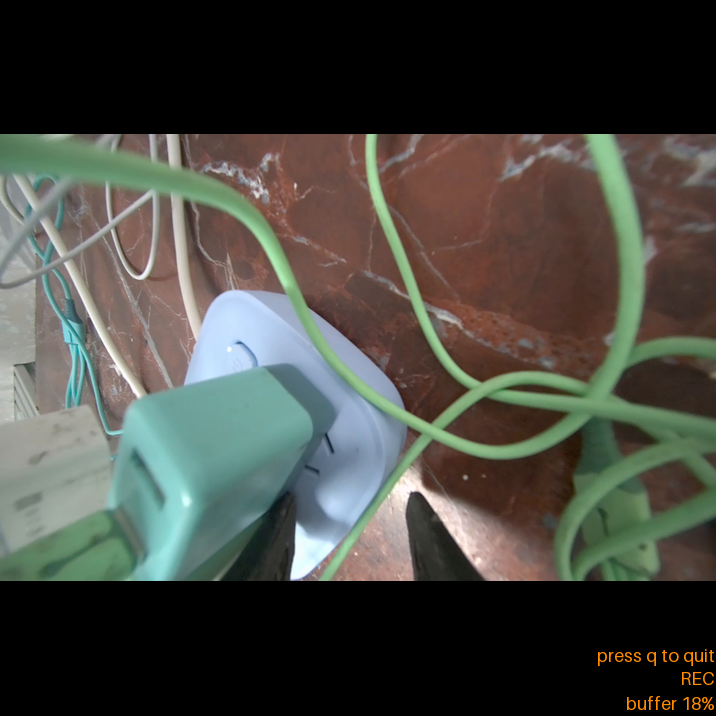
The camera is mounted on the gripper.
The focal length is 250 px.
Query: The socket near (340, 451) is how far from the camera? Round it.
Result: approx. 8 centimeters
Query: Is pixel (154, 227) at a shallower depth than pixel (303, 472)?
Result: no
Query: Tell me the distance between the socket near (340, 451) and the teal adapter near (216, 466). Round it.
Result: approx. 4 centimeters
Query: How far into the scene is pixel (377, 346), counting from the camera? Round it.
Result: approx. 11 centimeters
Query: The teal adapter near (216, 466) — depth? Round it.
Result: approx. 5 centimeters
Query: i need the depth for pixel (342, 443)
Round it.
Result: approx. 8 centimeters
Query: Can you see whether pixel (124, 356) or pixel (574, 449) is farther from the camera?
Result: pixel (124, 356)
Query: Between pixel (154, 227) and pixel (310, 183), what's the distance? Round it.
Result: approx. 13 centimeters
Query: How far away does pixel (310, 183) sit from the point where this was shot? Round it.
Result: approx. 11 centimeters
